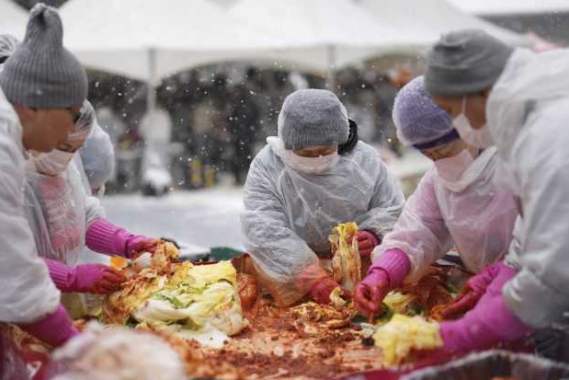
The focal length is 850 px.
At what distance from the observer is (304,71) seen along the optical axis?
13.4 m

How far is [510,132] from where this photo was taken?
6.93ft

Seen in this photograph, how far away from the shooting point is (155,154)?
11.6 meters

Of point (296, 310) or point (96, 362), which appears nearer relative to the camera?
point (96, 362)

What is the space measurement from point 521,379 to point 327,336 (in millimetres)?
854

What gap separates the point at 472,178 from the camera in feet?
8.91

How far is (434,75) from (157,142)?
971 cm

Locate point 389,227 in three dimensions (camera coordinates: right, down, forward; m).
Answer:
(0.41, 0.15, 3.30)

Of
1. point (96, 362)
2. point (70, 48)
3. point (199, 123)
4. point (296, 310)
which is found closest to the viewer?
point (96, 362)

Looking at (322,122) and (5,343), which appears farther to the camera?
(322,122)

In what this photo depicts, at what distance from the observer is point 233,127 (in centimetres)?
1259

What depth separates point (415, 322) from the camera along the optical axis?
216 centimetres

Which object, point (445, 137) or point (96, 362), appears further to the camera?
point (445, 137)

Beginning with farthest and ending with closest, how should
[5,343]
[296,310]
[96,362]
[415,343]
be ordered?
1. [296,310]
2. [5,343]
3. [415,343]
4. [96,362]

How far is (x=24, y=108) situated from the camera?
232 cm

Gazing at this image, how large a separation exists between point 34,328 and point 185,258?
5.50ft

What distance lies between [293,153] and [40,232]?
3.19ft

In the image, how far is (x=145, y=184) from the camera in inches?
455

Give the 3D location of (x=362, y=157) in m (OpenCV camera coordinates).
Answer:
(0.31, -0.13, 3.43)

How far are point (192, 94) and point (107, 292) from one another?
35.9 feet

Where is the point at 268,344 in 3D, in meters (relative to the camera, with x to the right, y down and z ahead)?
(-0.05, 0.49, 2.70)

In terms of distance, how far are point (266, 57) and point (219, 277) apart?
7.66 m

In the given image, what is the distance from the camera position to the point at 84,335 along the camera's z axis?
179 centimetres
